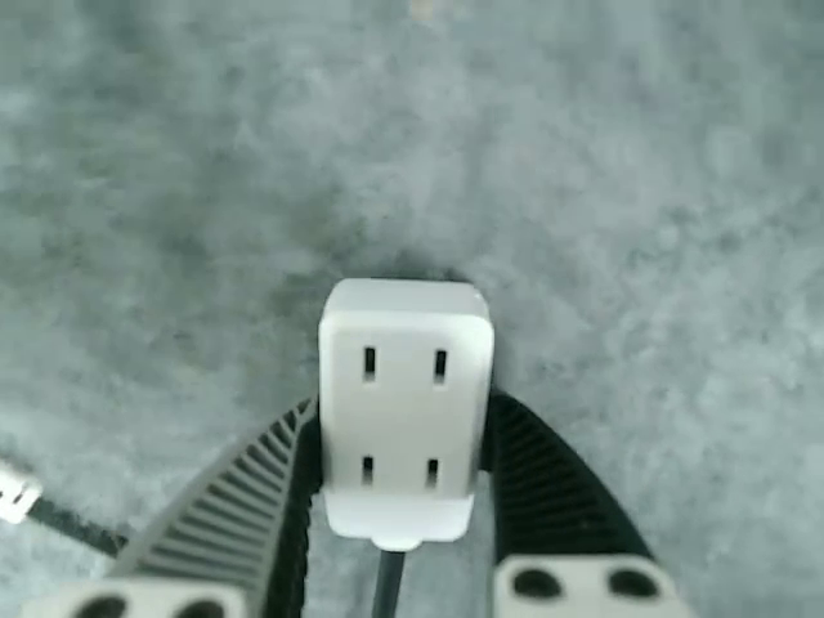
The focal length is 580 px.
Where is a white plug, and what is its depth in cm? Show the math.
Location: (407, 346)
Endpoints: (321, 415), (484, 415)
Apparent size = 484 - 321 = 163 px
Physical size ≈ 3.0 cm
Depth = focal length * physical size / apparent size = 580 * 3.0 / 163 = 10.7 cm
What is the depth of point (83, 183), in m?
0.115
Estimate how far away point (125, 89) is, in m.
0.108
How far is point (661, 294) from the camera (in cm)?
11.6
